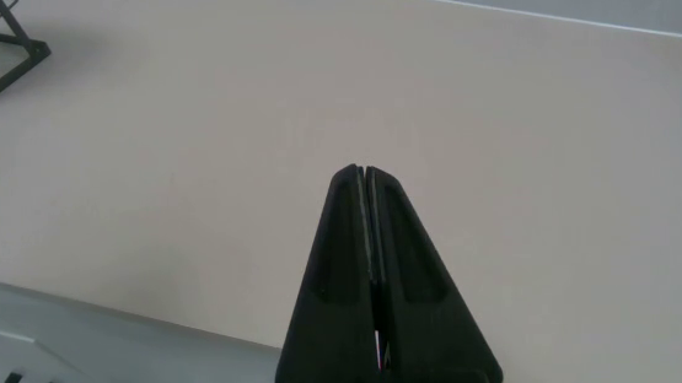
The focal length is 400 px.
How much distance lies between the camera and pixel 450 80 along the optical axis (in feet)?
1.684

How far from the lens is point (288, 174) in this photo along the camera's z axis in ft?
1.304

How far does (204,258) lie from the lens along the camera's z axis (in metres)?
0.332

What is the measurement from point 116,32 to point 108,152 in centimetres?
24.1

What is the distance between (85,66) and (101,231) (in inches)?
10.23

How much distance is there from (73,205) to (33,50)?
25.6cm

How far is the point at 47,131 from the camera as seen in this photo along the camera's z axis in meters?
0.408

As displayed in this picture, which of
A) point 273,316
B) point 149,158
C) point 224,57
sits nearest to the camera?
point 273,316

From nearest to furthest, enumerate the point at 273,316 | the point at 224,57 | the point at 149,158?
the point at 273,316 < the point at 149,158 < the point at 224,57

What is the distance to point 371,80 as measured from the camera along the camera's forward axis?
0.507 metres

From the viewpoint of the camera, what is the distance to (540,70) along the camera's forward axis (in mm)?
534

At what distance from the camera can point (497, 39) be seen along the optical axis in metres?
0.576

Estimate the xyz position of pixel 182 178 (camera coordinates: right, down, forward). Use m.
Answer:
(-0.153, -0.012, 0.385)

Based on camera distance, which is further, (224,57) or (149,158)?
(224,57)

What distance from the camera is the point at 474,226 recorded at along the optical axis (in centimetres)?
36.8

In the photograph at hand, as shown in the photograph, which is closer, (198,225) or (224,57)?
(198,225)

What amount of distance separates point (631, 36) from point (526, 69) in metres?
0.209

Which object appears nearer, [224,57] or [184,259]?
[184,259]

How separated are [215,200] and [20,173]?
18.8cm

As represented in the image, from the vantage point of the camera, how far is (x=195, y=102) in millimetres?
460

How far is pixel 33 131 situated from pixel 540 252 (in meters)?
0.505

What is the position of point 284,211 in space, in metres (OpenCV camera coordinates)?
(-0.052, 0.019, 0.368)

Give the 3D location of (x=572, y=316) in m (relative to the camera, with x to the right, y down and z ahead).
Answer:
(0.179, 0.097, 0.315)
